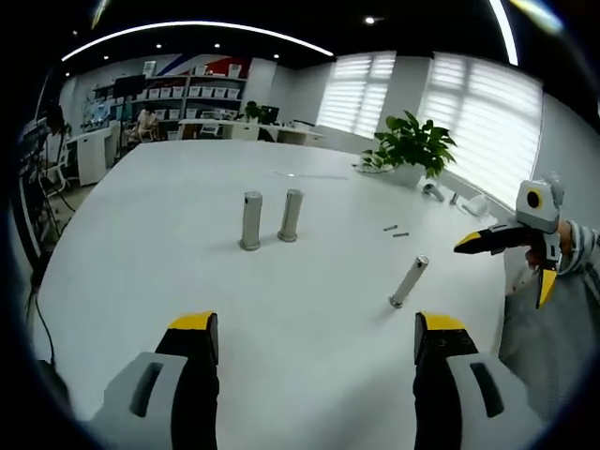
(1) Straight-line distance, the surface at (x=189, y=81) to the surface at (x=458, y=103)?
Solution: Roughly 5.23 meters.
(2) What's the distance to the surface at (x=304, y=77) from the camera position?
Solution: Roughly 4.05 meters.
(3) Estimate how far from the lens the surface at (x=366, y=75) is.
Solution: Roughly 2.69 meters.
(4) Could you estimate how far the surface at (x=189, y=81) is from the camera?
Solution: Roughly 2.95 meters.
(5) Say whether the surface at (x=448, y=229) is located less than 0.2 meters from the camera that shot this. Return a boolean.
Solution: False
